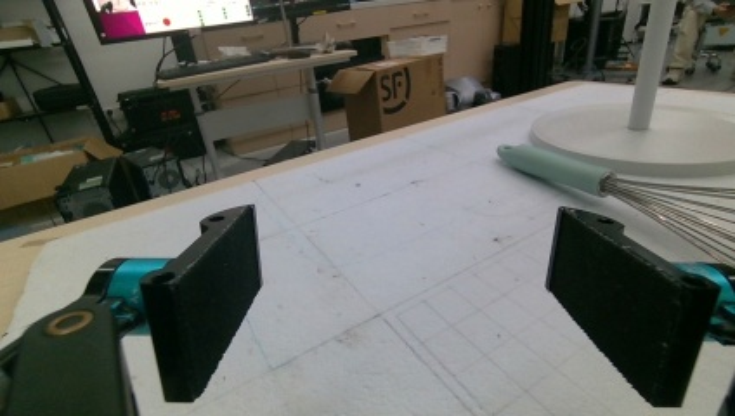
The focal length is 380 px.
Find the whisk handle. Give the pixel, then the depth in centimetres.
(x=555, y=170), 31.4 centimeters
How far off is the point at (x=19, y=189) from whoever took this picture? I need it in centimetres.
181.0 centimeters
